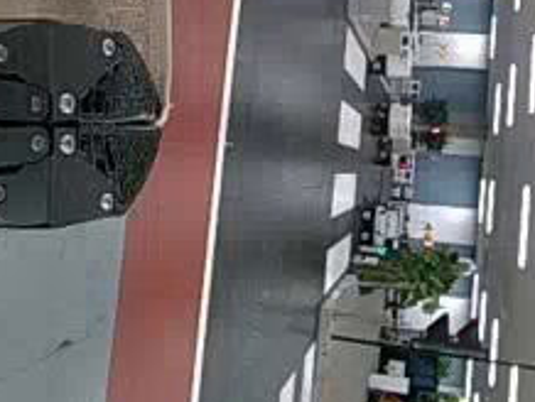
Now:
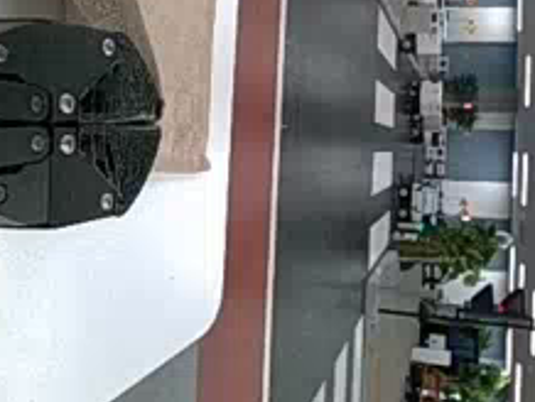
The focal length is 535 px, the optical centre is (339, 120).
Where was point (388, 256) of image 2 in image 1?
[347, 279]
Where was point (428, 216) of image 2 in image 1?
[390, 241]
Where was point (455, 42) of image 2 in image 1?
[426, 67]
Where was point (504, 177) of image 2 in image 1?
[471, 204]
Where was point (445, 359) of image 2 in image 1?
[403, 386]
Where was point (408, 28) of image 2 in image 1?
[379, 49]
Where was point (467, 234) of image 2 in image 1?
[429, 260]
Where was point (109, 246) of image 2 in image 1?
out of view
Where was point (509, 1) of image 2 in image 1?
[482, 28]
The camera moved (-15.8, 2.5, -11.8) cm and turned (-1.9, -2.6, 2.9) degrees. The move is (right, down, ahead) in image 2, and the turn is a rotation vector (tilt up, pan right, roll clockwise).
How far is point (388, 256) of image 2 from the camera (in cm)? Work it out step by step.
In image 1: (347, 279)
Lens distortion: small
With the camera's turn undone = (347, 279) rotated by (1.9, 2.6, -2.9) degrees = (379, 259)
Shift in x = 379 - 388 = -9 px, too small to triangulate
Depth: about 821.8 cm
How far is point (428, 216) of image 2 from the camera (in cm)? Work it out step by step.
In image 1: (390, 241)
Lens distortion: small
With the camera's turn undone = (390, 241) rotated by (1.9, 2.6, -2.9) degrees = (420, 220)
Shift in x = 420 - 428 = -8 px, too small to triangulate
Depth: about 963.3 cm
